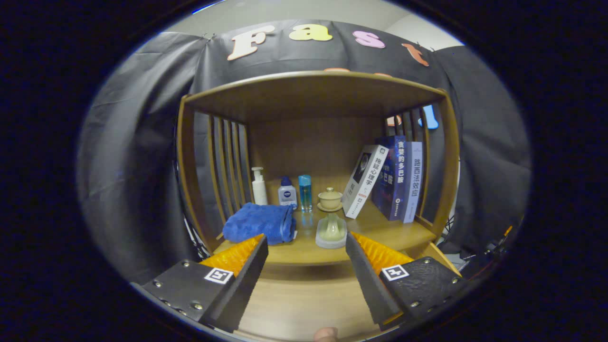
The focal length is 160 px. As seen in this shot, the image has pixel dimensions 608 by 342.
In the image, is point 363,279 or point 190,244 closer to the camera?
point 363,279

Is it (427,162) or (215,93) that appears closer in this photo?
(215,93)

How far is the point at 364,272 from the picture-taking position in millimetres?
82

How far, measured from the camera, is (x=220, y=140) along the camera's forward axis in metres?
0.36

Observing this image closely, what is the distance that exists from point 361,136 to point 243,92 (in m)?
0.46

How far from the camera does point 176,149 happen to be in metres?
0.51

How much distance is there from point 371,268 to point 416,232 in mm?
340

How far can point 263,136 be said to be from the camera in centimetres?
55.9

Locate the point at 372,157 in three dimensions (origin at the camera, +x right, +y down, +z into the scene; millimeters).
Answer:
(183, -63, 412)

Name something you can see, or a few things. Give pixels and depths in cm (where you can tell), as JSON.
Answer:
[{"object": "folded blue towel", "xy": [258, 223], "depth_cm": 33.0}, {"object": "pulled-out drawer", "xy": [304, 299]}, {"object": "clear blue bottle", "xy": [306, 192]}, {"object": "blue cap", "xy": [286, 182], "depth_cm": 52.0}, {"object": "small lidded green cup", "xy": [330, 199], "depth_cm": 48.2}, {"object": "countertop", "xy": [304, 257], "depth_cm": 28.0}]

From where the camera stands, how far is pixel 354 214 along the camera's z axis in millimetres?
436

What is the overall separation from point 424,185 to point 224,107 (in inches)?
21.55

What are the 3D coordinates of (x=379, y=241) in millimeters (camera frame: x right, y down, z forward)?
(167, 172, 307)

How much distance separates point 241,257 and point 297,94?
0.33 metres

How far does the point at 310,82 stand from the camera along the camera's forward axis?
0.23 metres

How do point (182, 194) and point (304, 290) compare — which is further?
point (182, 194)

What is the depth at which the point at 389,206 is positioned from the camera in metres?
0.40

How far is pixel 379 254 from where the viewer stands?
0.10 m
